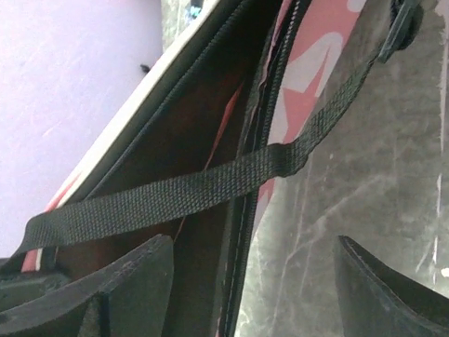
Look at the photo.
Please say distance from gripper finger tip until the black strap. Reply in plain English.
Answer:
Approximately 5.0 cm.
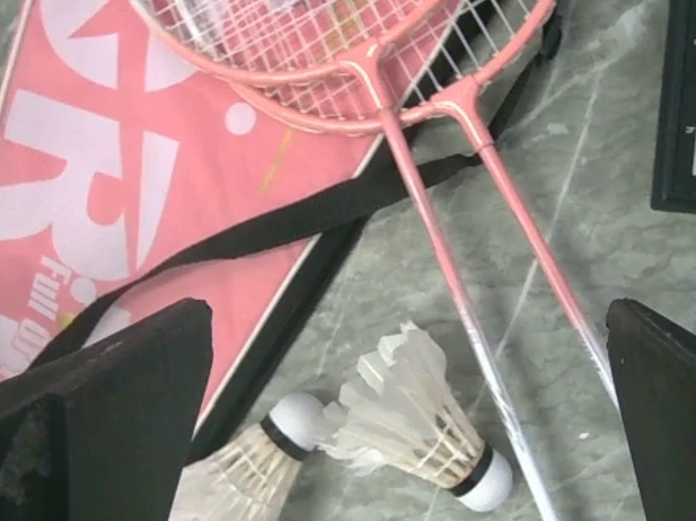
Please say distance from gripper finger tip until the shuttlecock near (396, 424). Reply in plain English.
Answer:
Approximately 13.1 cm.
